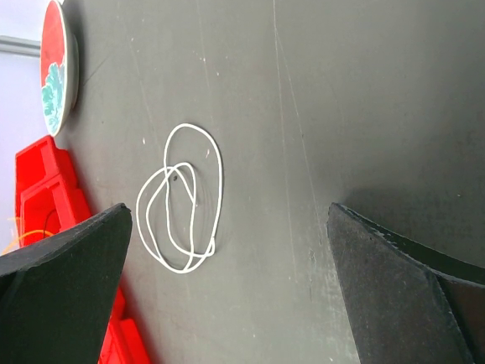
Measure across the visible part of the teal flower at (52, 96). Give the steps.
Actual span ~ 12.8 cm
Edge pixels: (50, 132), (54, 63)
Span in pixels = sqrt((54 - 50)**2 + (132 - 63)**2) = 69 px
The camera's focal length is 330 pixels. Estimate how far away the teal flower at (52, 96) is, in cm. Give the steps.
Distance from the camera = focal length * actual span / span in pixels = 330 * 12.8 / 69 = 61.2 cm
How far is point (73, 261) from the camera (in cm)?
9.4
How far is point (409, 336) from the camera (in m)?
0.08
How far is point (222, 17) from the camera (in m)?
0.21
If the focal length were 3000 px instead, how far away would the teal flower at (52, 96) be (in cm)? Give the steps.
Distance from the camera = focal length * actual span / span in pixels = 3000 * 12.8 / 69 = 556.5 cm
